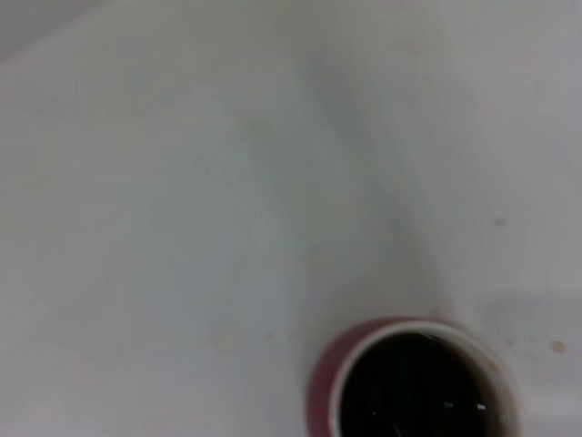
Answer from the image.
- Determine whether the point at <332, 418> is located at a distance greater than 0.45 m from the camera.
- No
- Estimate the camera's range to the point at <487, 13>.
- I'd estimate 0.377 m.
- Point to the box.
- No box in view, so I can't say.
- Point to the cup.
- <415, 382>
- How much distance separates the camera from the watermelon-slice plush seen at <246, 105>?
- No watermelon-slice plush in view, so I can't say.
